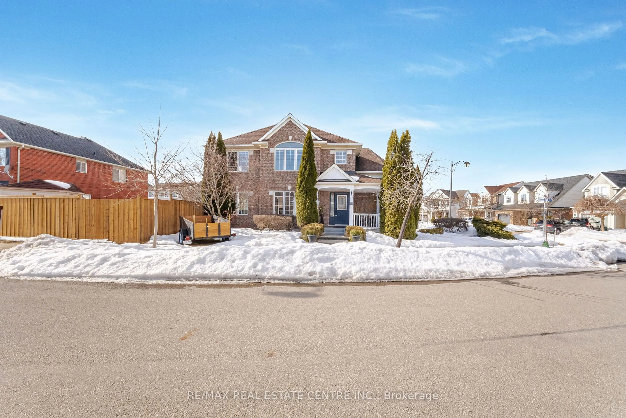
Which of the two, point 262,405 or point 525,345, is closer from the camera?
point 262,405

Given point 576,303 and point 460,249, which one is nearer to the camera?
point 576,303

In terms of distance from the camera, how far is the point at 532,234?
22.0m

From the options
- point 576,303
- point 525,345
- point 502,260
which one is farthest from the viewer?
point 502,260

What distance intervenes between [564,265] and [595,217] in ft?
99.2

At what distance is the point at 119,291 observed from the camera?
631cm

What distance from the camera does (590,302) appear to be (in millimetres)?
6027

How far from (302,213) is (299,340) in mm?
13264

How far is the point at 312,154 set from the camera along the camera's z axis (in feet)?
57.7

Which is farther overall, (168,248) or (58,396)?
(168,248)

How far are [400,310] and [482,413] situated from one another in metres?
2.73

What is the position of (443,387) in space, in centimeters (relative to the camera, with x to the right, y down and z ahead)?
(137, 186, 297)

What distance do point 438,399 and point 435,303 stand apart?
324cm

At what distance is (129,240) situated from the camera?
488 inches

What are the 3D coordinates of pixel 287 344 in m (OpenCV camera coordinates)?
(-0.35, 1.85, 3.86)

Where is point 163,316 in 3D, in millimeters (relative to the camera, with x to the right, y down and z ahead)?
(-2569, 1838, 4871)

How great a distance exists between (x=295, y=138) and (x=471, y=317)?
54.6 feet

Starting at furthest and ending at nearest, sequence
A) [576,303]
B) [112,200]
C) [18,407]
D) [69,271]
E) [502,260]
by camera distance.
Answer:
[112,200]
[502,260]
[69,271]
[576,303]
[18,407]

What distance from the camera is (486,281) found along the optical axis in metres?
7.83

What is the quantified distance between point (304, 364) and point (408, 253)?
666 centimetres

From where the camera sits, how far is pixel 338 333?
4270mm

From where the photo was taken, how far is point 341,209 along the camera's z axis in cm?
2052

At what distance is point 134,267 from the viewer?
25.5 feet
